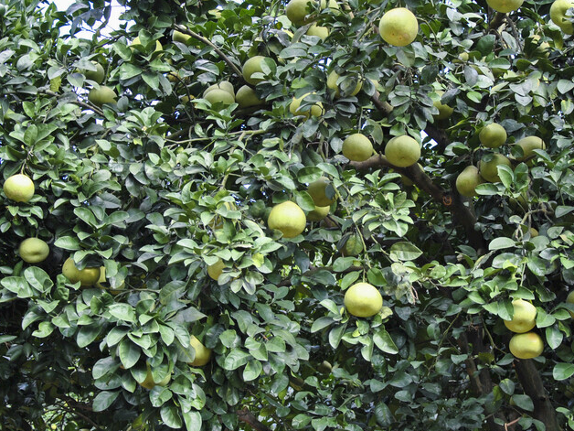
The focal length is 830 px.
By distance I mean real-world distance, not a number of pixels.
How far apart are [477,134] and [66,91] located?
6.63ft

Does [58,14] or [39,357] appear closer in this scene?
[39,357]

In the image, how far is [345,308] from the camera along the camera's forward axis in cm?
352

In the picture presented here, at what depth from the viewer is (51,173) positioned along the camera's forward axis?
3.66 meters

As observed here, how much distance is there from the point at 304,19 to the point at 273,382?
1.75m

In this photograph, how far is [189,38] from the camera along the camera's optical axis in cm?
437

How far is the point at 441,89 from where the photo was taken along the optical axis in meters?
4.11

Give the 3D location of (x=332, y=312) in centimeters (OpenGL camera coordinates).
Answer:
(19, -41, -346)

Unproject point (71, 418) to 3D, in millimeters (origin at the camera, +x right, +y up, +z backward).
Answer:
(-1359, -1287, -5362)

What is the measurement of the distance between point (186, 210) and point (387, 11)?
112 cm

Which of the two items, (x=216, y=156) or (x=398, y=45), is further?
(x=216, y=156)

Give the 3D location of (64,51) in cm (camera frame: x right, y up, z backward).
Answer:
(-107, 79, -410)

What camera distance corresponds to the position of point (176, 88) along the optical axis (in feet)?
14.7

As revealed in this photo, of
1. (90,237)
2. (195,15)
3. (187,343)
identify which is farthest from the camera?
(195,15)

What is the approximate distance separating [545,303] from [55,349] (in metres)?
2.23

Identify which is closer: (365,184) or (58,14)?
(365,184)

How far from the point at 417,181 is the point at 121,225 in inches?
61.1

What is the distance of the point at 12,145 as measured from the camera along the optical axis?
3.71m

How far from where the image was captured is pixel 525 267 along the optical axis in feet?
11.6

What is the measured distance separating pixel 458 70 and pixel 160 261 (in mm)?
1732

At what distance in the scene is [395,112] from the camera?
3.74 meters

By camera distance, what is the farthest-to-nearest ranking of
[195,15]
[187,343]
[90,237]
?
[195,15]
[90,237]
[187,343]

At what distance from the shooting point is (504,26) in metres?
4.48
